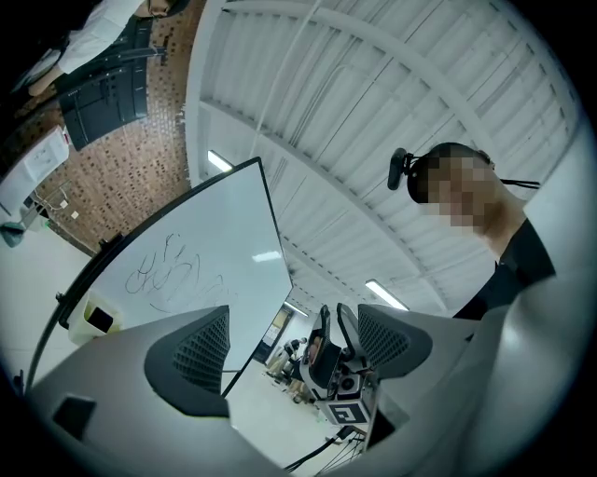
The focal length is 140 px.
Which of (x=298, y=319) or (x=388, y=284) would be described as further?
(x=298, y=319)

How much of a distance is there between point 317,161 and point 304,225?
1.154m

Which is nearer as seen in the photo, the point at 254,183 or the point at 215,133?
the point at 254,183

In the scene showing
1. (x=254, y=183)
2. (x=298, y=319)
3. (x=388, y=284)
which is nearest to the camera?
(x=254, y=183)

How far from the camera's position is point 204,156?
2343 millimetres

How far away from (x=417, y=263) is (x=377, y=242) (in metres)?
0.745

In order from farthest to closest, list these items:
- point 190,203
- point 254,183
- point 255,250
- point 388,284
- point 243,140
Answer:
point 388,284, point 243,140, point 255,250, point 254,183, point 190,203

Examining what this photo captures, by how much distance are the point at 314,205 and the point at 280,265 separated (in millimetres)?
1347

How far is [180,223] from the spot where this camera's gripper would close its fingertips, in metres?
0.442

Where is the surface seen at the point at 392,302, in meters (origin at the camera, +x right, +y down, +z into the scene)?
(1.708, 1.176, 2.096)

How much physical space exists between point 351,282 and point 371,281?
1.043m

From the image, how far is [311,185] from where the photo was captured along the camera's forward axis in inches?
74.74

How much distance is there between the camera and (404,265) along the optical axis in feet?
6.462

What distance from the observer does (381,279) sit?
242.5 cm

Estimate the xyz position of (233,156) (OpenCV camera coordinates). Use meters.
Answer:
(-1.057, -1.346, 2.062)

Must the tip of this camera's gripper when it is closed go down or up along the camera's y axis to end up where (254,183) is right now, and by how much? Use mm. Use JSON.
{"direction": "up", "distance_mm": 291}

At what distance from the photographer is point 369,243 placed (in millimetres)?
2056

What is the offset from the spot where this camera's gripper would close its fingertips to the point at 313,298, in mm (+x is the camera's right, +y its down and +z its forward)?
(534, 1896, 4076)

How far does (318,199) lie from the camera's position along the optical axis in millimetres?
1999

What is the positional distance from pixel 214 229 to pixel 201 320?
0.486 metres

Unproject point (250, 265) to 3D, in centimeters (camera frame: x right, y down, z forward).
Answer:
(-24.1, 15.3, 70.7)

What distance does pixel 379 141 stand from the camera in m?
1.160

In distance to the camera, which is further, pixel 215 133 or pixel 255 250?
pixel 215 133

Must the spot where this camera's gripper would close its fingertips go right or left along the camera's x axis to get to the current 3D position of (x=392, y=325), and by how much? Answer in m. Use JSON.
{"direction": "right", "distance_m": 0.038}

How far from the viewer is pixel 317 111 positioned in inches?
47.59

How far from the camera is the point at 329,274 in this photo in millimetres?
3105

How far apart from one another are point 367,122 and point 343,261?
2.243 m
